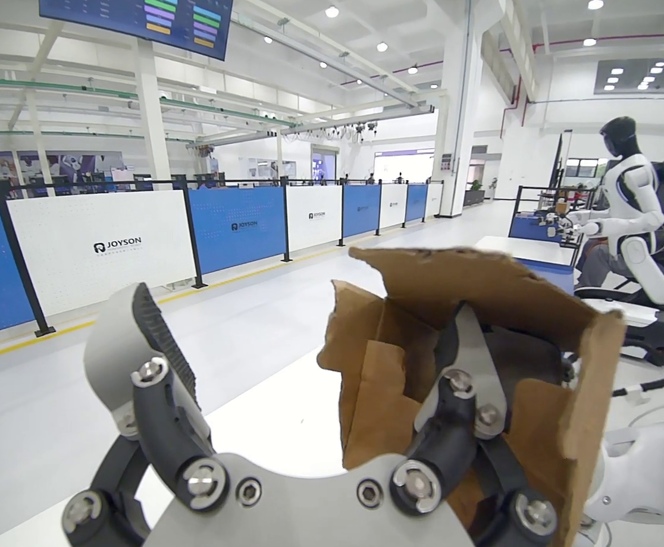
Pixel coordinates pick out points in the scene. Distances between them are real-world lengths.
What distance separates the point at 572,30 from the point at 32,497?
9747mm

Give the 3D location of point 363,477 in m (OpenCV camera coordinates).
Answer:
(0.007, 0.045, 0.059)

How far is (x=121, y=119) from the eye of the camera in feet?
16.356

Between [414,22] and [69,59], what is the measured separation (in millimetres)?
5911

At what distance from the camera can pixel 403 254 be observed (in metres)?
0.118

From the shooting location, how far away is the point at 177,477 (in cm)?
5.6

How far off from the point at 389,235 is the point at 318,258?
1.837 metres

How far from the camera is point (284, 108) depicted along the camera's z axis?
627.4 cm

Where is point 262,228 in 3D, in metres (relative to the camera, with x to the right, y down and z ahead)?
(-0.895, -0.575, 3.643)

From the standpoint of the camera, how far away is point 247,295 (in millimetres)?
2904

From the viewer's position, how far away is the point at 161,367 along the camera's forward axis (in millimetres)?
71

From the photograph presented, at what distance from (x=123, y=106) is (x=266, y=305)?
5168mm

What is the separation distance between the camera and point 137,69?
2.377 metres

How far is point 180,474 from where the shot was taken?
5.8 centimetres

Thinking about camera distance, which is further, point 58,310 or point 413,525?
point 58,310

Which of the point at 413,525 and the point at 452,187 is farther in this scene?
the point at 452,187

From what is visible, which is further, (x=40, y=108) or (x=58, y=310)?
(x=40, y=108)
